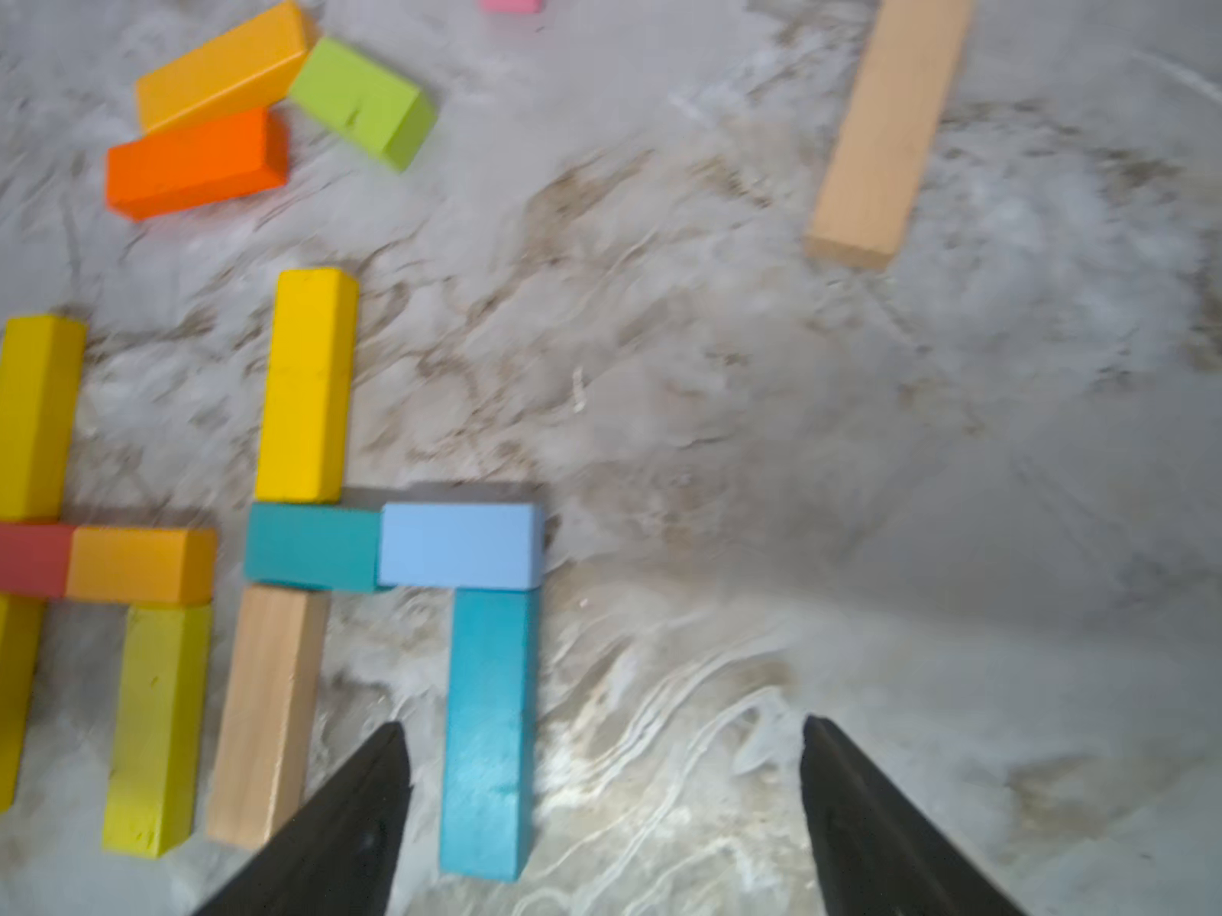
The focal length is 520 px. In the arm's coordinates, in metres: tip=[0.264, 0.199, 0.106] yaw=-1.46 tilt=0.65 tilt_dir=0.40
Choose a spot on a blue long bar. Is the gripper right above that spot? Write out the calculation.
Blue long bar: at (489, 730)
Going straight down, the gripper lands at: (666, 648)
Offset right in the picture ≈ -0.060 m
Offset up in the picture ≈ -0.026 m
Picture right, in the arm's axes = (cos(yaw), sin(yaw)) = (cos(-1.46), sin(-1.46)) = (0.111, -0.994)
Picture up, in the arm's axes = (-sin(yaw), cos(yaw)) = (0.994, 0.111)
Move = offset right × picture right + offset up × picture up = -0.060 × (0.111, -0.994) + (-0.026) × (0.994, 0.111) = (-0.033, 0.057) m
Goal = tip + move = (0.264, 0.199) + (-0.033, 0.057) = (0.231, 0.256) m
Length of the move = √((-0.033)² + 0.057²) = 0.066 m
Lined up (within 0.02 m)? 0.066 ≥ 0.02, so no
